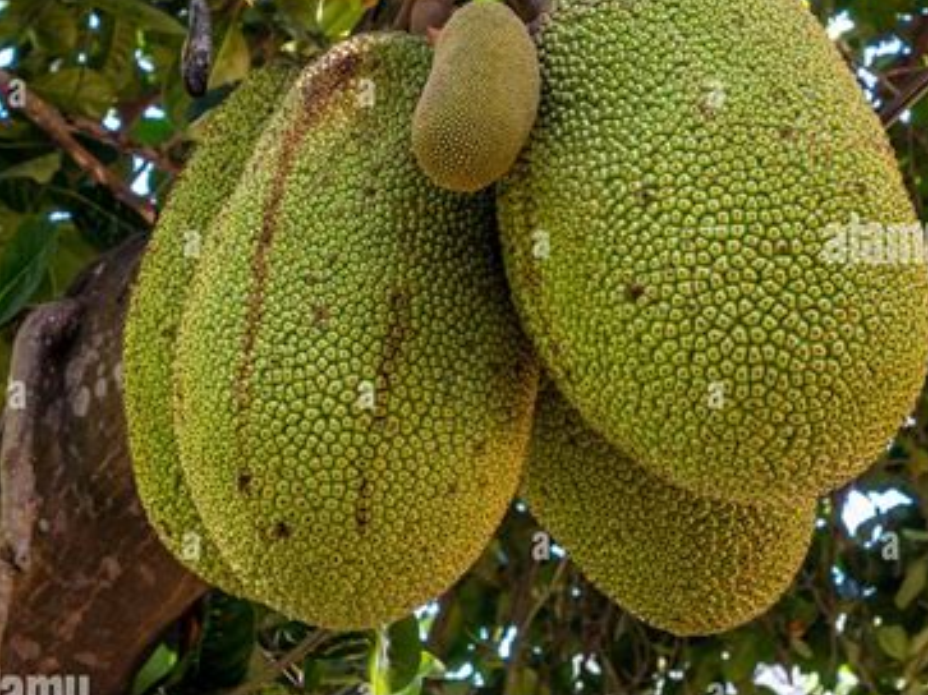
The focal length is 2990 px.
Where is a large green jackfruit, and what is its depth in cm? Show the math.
Position in the image: (351, 356)
Endpoints: (351, 627), (356, 39)
Apparent span = √((356 − 351)² + (627 − 39)²) = 588 px
Actual span ≈ 35.4 cm
Depth = focal length × actual span ÷ apparent span = 2990 × 35.4 ÷ 588 = 180.0 cm
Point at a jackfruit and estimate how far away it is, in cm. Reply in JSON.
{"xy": [714, 221], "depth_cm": 172.6}
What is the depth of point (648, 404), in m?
1.735
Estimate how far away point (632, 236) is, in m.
1.741
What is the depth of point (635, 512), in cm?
189.3
